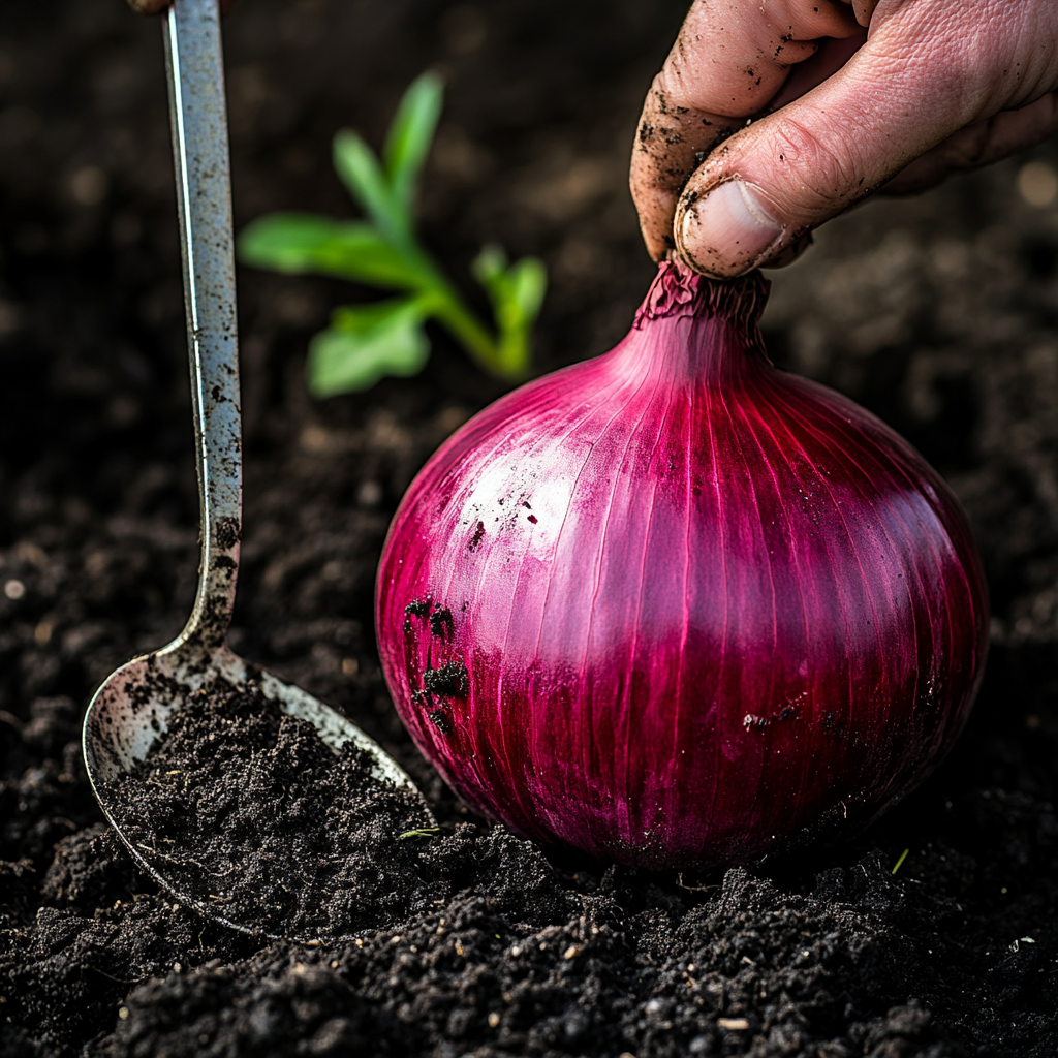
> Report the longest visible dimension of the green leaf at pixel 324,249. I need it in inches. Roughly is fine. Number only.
2
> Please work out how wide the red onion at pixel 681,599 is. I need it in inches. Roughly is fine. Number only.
3
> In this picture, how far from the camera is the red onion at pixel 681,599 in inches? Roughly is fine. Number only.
8
